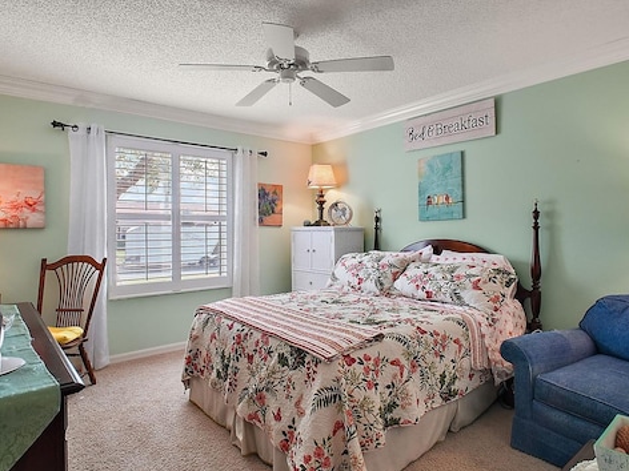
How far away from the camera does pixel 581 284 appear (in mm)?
2965

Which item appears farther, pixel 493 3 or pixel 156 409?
pixel 156 409

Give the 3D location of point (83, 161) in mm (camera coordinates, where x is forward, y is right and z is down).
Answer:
(3594, -2117, -679)

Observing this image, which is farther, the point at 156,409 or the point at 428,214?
the point at 428,214

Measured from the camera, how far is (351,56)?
9.41ft

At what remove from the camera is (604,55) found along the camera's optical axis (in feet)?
9.24

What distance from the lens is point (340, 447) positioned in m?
1.80

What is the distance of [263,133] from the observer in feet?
15.8

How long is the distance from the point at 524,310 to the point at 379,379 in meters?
1.86

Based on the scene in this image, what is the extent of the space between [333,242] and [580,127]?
7.82ft

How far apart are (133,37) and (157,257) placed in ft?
7.20

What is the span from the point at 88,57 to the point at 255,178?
2.14 m

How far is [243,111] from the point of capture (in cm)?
417

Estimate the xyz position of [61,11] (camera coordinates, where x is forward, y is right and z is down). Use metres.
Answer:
(2.25, -1.46, -1.29)

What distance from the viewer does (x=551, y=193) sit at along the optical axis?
3.12 m

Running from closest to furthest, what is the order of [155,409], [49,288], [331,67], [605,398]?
[605,398] → [331,67] → [155,409] → [49,288]

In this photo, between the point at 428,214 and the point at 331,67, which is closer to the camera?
the point at 331,67

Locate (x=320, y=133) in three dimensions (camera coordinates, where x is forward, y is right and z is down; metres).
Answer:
(5.09, 0.07, -1.32)

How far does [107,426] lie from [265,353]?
4.28 feet

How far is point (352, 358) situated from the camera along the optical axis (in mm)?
1921

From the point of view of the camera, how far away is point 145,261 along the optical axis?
4.01m

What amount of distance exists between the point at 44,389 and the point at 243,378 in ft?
4.68

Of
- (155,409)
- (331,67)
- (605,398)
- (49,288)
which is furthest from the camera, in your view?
(49,288)
